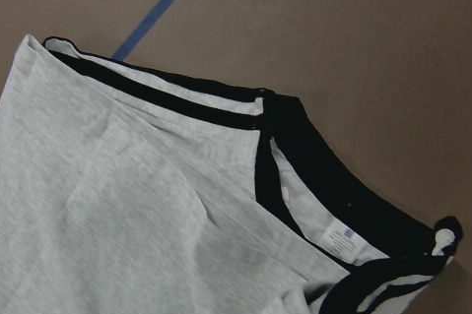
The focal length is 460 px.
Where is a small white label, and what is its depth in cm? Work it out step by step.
Pixel: (341, 241)
Opposite edges: (325, 230), (358, 254)
Span in pixels = √((358 - 325)² + (254 - 230)²) = 41 px
Actual span ≈ 2.6 cm
Distance = focal length · actual span / span in pixels = 460 · 2.6 / 41 = 29.2 cm
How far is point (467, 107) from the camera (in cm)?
29.4
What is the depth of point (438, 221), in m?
0.292
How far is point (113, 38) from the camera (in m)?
0.370
